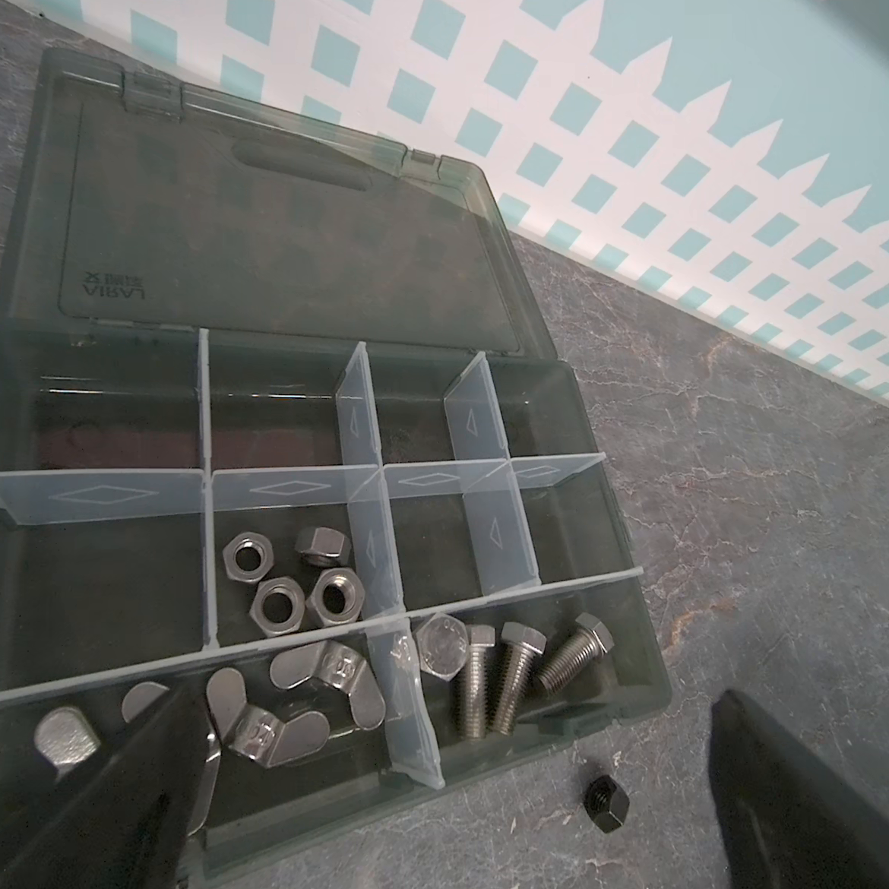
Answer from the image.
Between the hex nut at (246, 542) and the lid, the one farther from the gripper's fingertips is the lid.
Horizontally, the gripper falls on this side of the black nut at (605, 801) in the photo: left
In image terms, the vertical direction the hex nut at (246, 542) must move to reach the black nut at (605, 801) is down.
